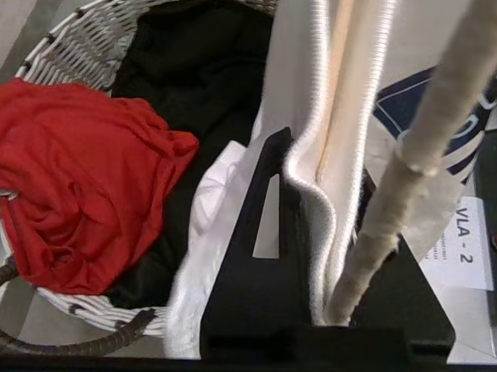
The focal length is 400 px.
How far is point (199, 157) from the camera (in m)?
0.394
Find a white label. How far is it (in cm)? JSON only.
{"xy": [455, 263], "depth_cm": 42.6}
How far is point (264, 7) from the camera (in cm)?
45.7
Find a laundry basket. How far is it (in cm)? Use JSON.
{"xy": [78, 53], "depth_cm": 45.5}
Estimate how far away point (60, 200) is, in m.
0.322
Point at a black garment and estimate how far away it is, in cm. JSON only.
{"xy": [193, 65], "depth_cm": 42.2}
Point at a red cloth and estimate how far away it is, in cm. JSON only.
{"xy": [73, 147], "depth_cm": 33.4}
